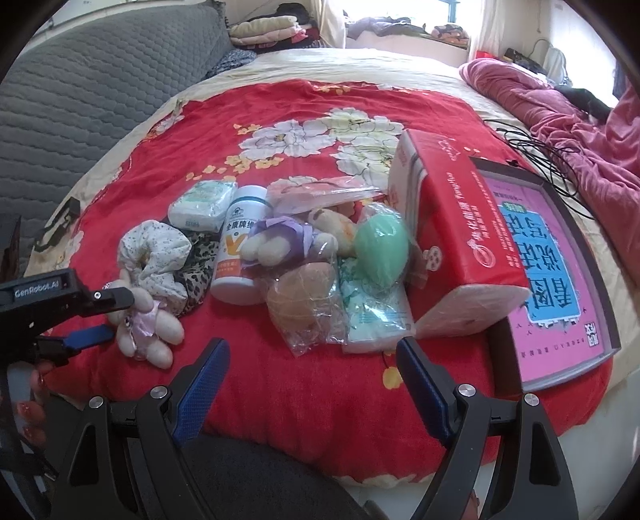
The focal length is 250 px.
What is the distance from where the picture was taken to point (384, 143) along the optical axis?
344 millimetres

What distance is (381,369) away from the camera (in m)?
0.166

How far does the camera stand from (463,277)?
120 mm

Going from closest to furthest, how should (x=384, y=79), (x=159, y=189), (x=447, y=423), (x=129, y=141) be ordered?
(x=447, y=423) < (x=159, y=189) < (x=129, y=141) < (x=384, y=79)

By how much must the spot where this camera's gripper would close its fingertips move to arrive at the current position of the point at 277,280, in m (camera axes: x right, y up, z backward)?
(-0.026, 0.032, -0.036)

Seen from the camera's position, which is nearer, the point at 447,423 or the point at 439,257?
the point at 447,423

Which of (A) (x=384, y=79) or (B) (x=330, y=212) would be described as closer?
(B) (x=330, y=212)

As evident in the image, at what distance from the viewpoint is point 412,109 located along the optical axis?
1.436ft

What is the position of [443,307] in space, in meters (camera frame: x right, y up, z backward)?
(0.079, -0.021, -0.136)

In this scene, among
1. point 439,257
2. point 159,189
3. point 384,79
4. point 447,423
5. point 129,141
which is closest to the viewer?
point 447,423

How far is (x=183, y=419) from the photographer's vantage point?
0.207 feet

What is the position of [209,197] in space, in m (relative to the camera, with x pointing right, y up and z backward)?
(-0.107, 0.078, -0.228)

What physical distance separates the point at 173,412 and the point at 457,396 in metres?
0.099

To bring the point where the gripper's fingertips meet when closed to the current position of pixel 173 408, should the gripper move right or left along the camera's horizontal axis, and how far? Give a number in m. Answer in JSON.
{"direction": "left", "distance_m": 0.050}

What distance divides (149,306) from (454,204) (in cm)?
24.1

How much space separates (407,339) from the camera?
10.9 centimetres

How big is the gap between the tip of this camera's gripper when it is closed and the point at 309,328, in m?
0.035

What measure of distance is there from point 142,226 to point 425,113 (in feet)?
1.879

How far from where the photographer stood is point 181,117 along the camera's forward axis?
0.489m

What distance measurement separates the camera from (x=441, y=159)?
17.6cm

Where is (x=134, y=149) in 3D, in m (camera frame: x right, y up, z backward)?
(-0.452, 0.312, -0.435)

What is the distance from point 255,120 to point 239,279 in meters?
0.407

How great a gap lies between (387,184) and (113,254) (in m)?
0.364

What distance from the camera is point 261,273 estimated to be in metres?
0.176

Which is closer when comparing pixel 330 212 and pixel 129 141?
pixel 330 212

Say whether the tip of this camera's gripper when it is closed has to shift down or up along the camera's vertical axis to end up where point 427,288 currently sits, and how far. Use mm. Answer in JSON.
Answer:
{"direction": "up", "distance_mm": 27}

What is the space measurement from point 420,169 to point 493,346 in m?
0.161
